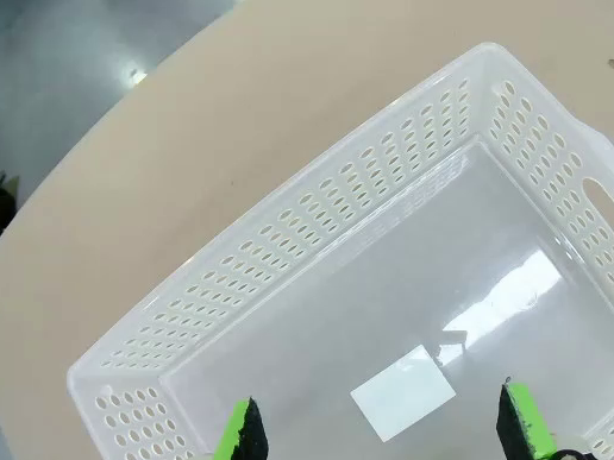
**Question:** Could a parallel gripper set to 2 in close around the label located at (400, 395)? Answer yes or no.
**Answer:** yes

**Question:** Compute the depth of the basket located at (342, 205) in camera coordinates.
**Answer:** Somewhere near 22.7 cm.

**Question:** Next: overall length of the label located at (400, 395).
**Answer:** 5.0 cm end to end.

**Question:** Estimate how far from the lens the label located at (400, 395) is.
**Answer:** I'd say 23.7 cm.

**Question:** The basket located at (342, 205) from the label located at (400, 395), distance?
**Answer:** My estimate is 11.1 cm.

